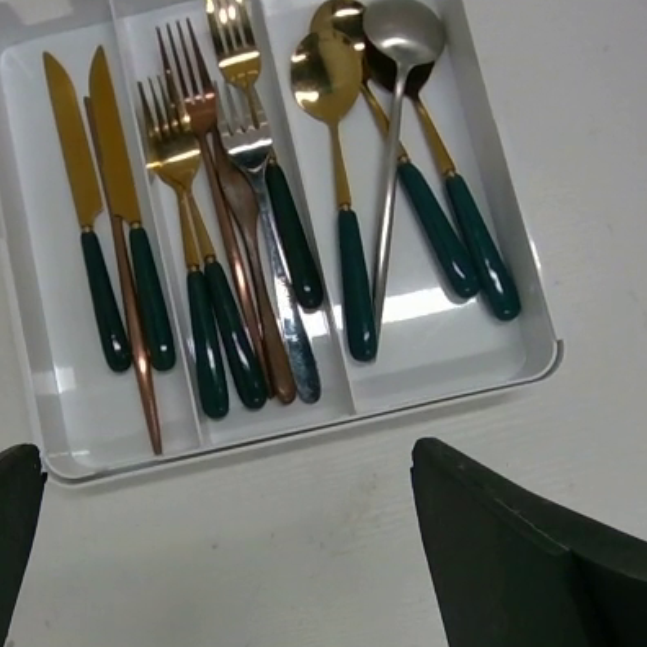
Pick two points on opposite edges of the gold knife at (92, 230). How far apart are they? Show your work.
True span: about 18.6 cm
Edges: (58, 63), (121, 370)
Span in pixels = sqrt((121 - 58)^2 + (370 - 63)^2) = 313 px
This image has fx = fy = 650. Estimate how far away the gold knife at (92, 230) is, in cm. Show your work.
Depth = focal length * true span / span in pixels = 650 * 18.6 / 313 = 38.6 cm
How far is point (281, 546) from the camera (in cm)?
35.5
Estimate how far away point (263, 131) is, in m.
0.354
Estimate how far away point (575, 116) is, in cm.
36.1
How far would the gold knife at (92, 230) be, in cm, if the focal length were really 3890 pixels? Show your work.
Depth = focal length * true span / span in pixels = 3890 * 18.6 / 313 = 231.2 cm
